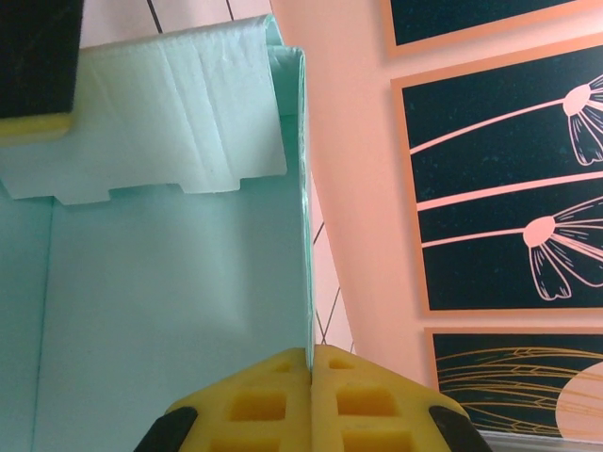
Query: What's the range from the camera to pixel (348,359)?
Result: 0.081 m
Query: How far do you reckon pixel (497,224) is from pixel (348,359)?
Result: 0.433 m
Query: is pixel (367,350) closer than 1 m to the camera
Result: yes
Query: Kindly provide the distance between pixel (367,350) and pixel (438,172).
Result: 0.308 m
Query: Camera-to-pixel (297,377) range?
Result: 0.074 m
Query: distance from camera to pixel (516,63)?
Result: 0.368 m
